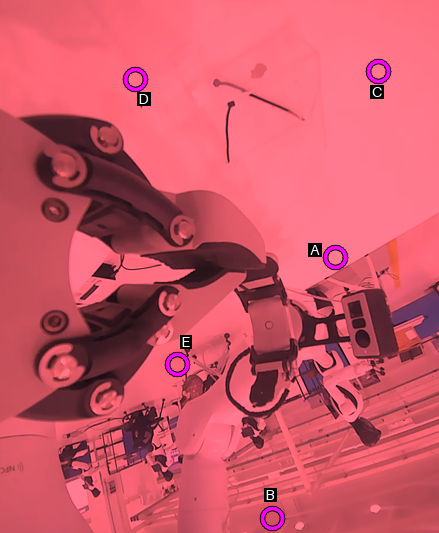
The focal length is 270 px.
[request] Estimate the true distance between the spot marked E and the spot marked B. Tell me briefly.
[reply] roughly 457.7cm
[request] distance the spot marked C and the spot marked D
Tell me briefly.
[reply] Best guess: 22.5cm.
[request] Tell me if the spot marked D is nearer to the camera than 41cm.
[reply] yep
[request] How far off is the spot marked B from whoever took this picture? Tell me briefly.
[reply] 507.9cm from the camera.
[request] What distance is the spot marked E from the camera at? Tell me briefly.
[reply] I'd say 330.7cm.
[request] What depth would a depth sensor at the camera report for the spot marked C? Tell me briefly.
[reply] The spot marked C sits about 23.7cm away.
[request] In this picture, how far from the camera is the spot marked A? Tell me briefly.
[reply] I'd say 60.1cm.
